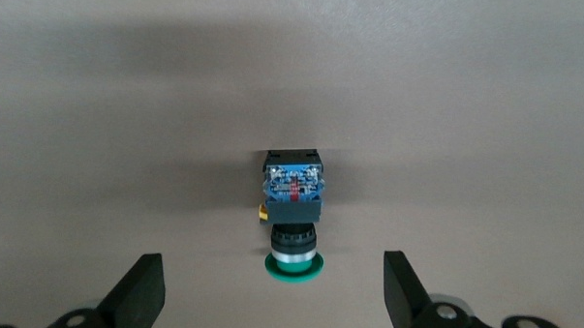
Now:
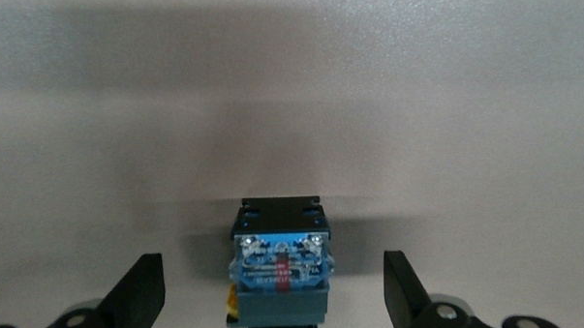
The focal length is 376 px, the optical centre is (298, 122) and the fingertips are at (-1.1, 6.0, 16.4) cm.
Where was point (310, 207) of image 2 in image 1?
[310, 154]
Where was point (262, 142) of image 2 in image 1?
[280, 113]
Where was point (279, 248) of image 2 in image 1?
[292, 173]
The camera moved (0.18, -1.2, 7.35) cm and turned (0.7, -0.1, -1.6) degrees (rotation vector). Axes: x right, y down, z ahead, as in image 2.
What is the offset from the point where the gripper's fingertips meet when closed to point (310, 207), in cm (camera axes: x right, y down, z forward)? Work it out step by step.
Same point in image 1: (310, 154)
Lens distortion: small
With the camera's turn undone = (310, 154) rotated by (-0.7, 0.1, 1.6) degrees = (310, 159)
Shift in y = 159 − 207 = -48 px
Pixels from centre = 159 − 122 = 37 px
Depth = (focal length × move down − pixels from centre × move ahead) / shift = (376 × (-1.2) − 37 × 7.35) / (-48) = (-451.2 − 271.95) / (-48) = -723.15 / (-48) = 15.1 cm
Right of the camera = (x − centre x) × depth / focal length = (310 − 298) × 15.1 / 376 = 0.5 cm
Down from the camera = (y − centre y) × depth / focal length = (207 − 122) × 15.1 / 376 = 3.4 cm
Offset = (right, down, depth) − fingertips = (0.5, 3.4, 15.1) − (-1.1, 6.0, 16.4) = (1.6, -2.6, -1.3) cm
Between the fingers? no
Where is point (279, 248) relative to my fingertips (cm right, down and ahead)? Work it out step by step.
Same point in image 1: (292, 173)
Lens distortion: small
With the camera's turn undone = (292, 173) rotated by (-0.7, 0.1, 1.6) degrees = (291, 178)
Shift in y = 178 − 248 = -70 px
Pixels from centre = 178 − 122 = 56 px
Depth = (focal length × move down − pixels from centre × move ahead) / shift = (376 × (-1.2) − 56 × 7.35) / (-70) = (-451.2 − 411.6) / (-70) = -862.8 / (-70) = 12.3 cm
Right of the camera = (x − centre x) × depth / focal length = (279 − 298) × 12.3 / 376 = -0.6 cm
Down from the camera = (y − centre y) × depth / focal length = (248 − 122) × 12.3 / 376 = 4.1 cm
Offset = (right, down, depth) − fingertips = (-0.6, 4.1, 12.3) − (-1.1, 6.0, 16.4) = (0.5, -1.9, -4.1) cm
Between the fingers? no
